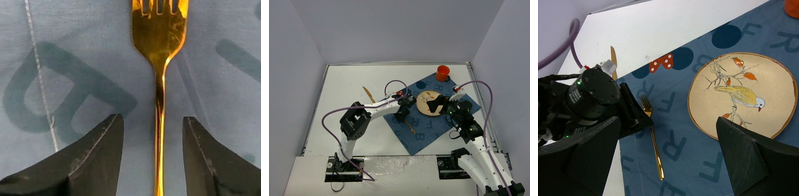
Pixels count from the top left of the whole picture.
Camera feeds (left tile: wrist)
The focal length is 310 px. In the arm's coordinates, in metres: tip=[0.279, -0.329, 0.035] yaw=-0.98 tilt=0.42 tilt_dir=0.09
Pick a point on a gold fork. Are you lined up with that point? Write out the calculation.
Gold fork: pixel (159, 34)
Where the gripper would land: (150, 113)
Error right in the picture ≈ 0.005 m
Error up in the picture ≈ 0.042 m
Picture right, in the arm's axes = (cos(yaw), sin(yaw)) = (cos(-0.98), sin(-0.98)) = (0.557, -0.830)
Picture up, in the arm's axes = (-sin(yaw), cos(yaw)) = (0.830, 0.557)
Move = error right · picture right + error up · picture up = 0.005 · (0.557, -0.830) + 0.042 · (0.830, 0.557) = (0.038, 0.019) m
Target = tip + move = (0.279, -0.329) + (0.038, 0.019) = (0.317, -0.310) m
Distance to move = √(0.038² + 0.019²) = 0.042 m
Lined up (within 0.02 m)? 0.042 ≥ 0.02, so no
